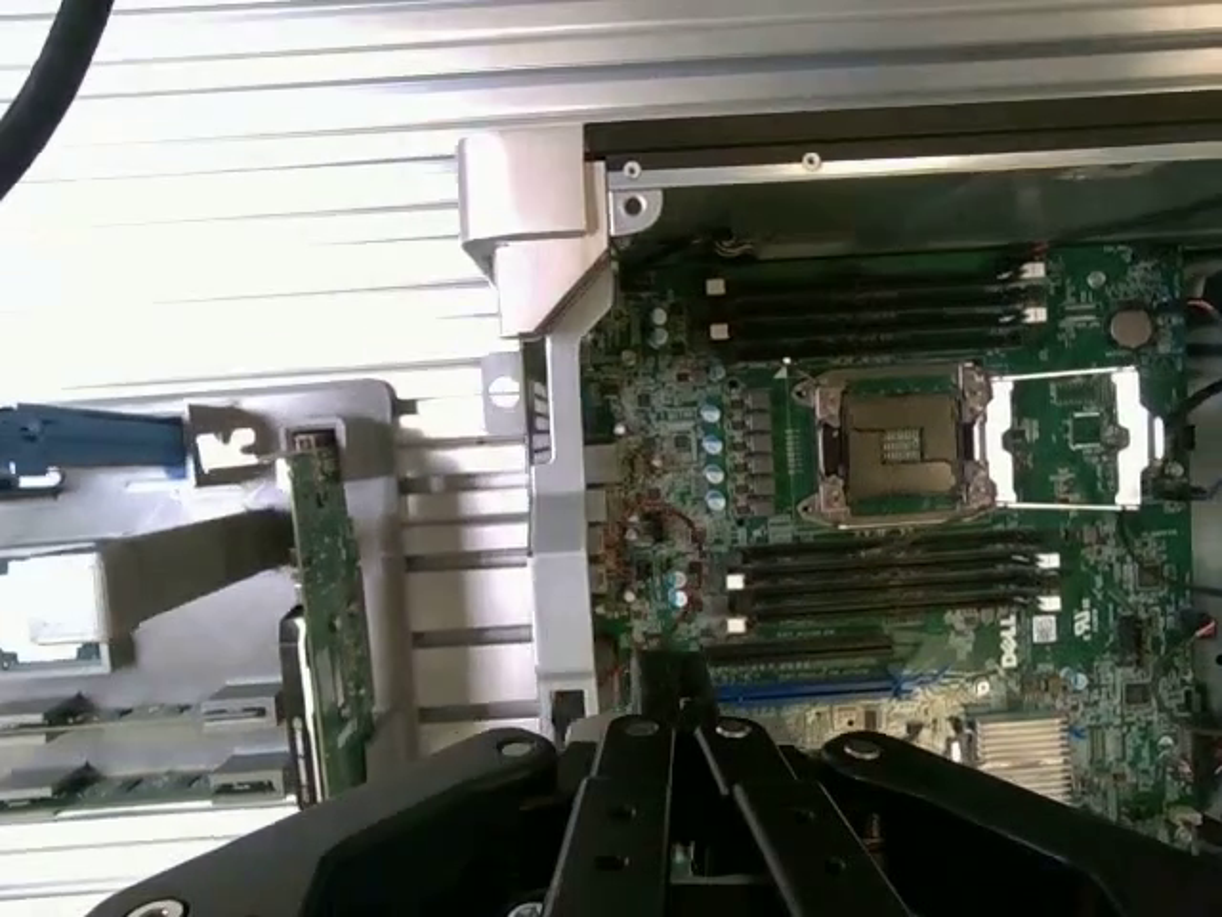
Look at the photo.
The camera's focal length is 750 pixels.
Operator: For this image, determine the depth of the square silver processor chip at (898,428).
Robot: around 36.3 centimeters
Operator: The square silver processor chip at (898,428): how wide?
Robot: around 8.0 centimeters
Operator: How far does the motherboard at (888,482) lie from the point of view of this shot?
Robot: around 36.4 centimeters
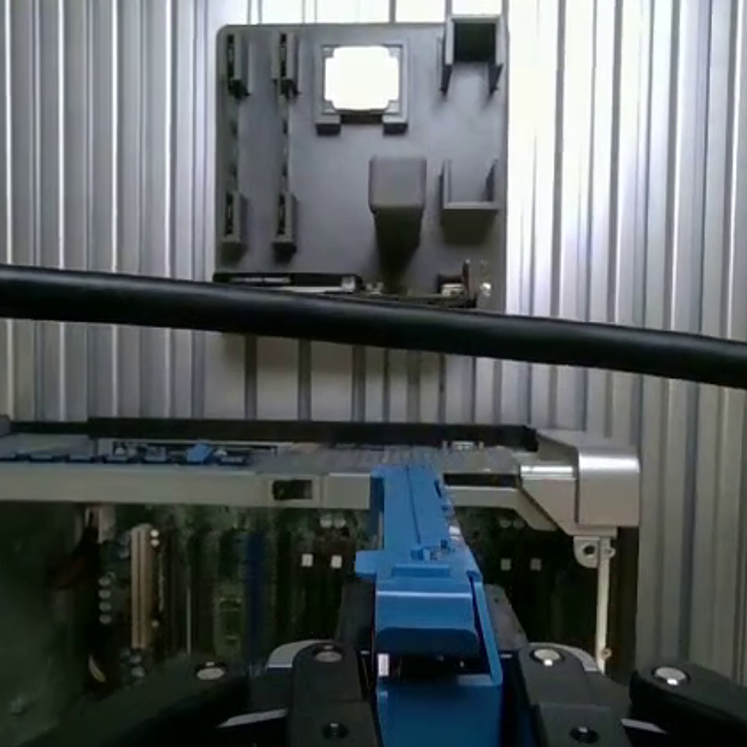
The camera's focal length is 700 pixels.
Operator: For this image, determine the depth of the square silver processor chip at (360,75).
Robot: around 47.5 centimeters
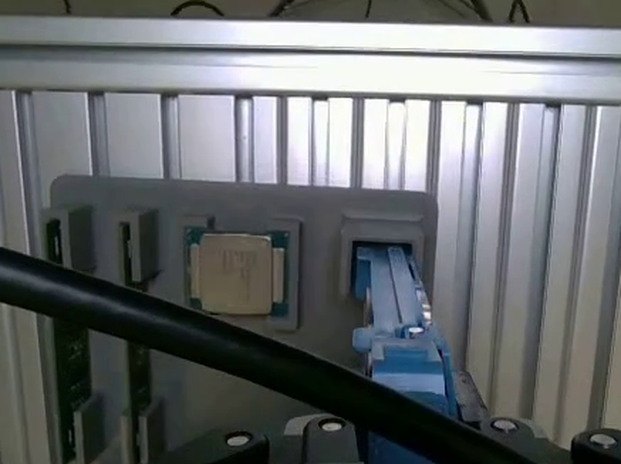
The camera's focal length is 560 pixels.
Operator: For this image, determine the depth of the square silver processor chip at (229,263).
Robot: around 28.6 centimeters
